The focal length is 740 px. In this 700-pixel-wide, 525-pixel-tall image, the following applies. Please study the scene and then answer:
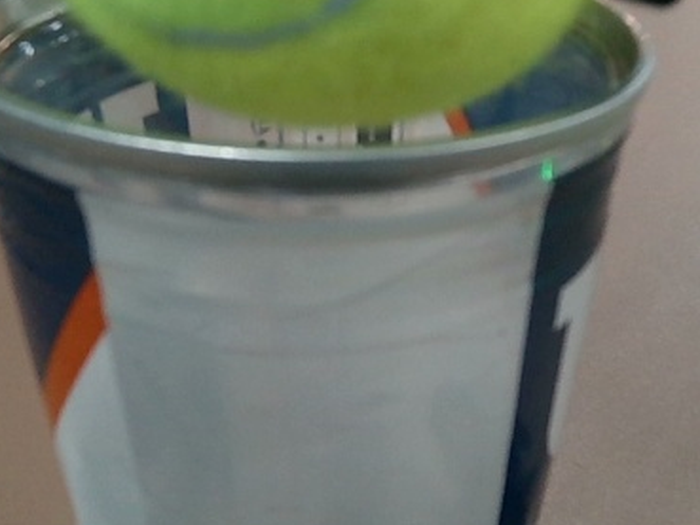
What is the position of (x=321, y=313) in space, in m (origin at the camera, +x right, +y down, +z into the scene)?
(-0.003, 0.005, 0.077)

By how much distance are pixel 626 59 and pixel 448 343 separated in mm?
47

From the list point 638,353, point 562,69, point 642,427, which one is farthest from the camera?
point 638,353

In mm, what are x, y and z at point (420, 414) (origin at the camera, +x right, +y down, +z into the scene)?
(8, 18, 86)

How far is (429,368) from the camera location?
83 mm

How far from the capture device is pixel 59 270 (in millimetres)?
82

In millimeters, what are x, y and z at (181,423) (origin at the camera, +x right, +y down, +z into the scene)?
(-19, 19, 86)

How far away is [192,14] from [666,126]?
0.499 m

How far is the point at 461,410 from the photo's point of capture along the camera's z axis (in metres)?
0.088

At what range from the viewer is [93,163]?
72 millimetres

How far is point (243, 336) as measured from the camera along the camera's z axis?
0.079m

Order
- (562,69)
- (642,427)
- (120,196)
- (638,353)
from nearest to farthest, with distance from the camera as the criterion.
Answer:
1. (120,196)
2. (562,69)
3. (642,427)
4. (638,353)

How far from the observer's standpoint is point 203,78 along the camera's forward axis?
83mm

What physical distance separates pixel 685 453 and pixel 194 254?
279mm

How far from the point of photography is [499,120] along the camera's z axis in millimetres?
130

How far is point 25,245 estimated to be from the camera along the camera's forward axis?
83 millimetres

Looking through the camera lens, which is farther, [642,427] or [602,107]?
[642,427]

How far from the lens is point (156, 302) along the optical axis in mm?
79

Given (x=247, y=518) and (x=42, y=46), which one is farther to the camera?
(x=42, y=46)

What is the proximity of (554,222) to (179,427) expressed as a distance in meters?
0.049

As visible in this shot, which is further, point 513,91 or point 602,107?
point 513,91

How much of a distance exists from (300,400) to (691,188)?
1.409 feet

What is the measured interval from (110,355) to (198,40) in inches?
1.43
